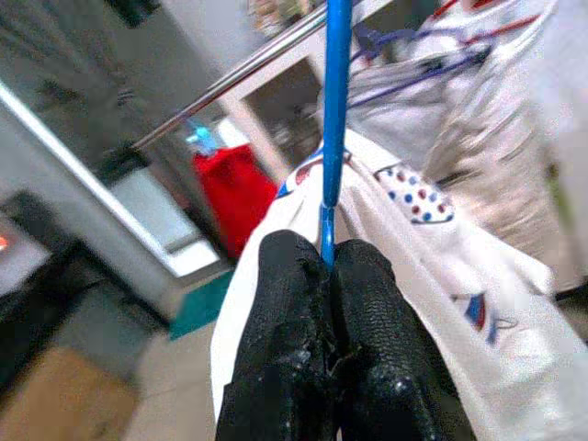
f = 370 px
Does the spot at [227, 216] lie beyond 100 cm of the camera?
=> no
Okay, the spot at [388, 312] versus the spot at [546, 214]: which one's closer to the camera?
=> spot at [388, 312]
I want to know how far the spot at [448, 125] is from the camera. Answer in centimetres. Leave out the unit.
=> 51.2
